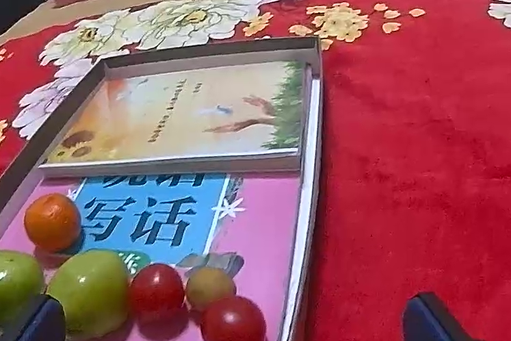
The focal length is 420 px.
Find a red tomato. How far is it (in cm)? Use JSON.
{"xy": [232, 326], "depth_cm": 16.9}
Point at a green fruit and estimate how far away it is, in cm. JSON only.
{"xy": [91, 283], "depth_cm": 18.8}
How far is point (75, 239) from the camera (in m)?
0.26
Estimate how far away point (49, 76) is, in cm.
46.7
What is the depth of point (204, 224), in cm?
25.0
